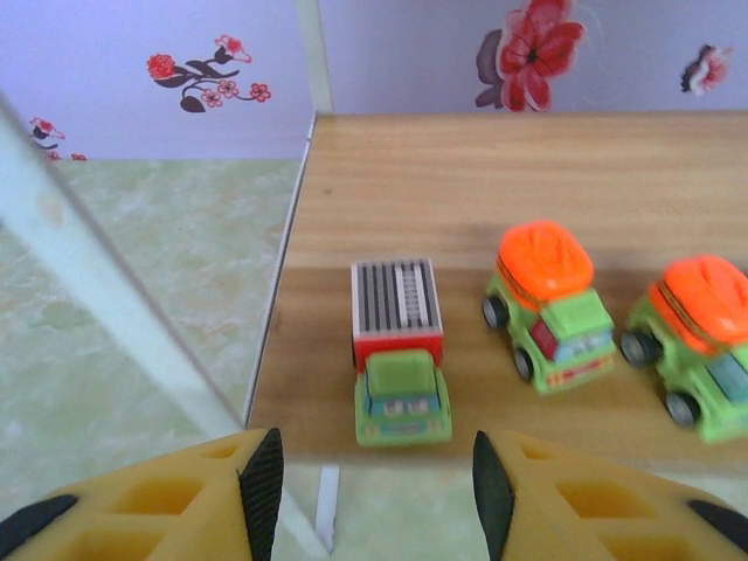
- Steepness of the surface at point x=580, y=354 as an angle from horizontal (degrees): 75°
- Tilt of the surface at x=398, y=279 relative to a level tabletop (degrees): 0°
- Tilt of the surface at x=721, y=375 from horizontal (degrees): 70°
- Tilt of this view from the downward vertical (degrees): 39°
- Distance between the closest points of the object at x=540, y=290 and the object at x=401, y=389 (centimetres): 2.4 centimetres
